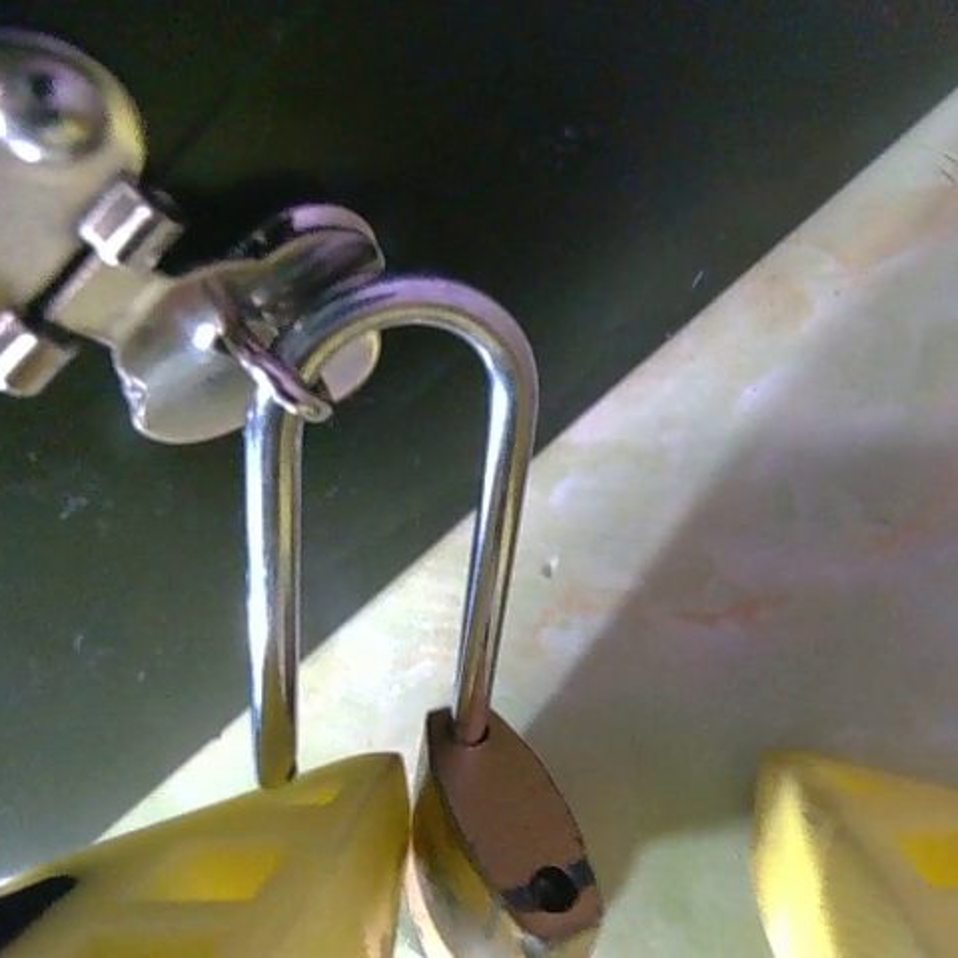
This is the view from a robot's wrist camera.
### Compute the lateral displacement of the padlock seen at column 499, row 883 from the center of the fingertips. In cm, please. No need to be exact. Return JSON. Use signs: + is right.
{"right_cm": -1}

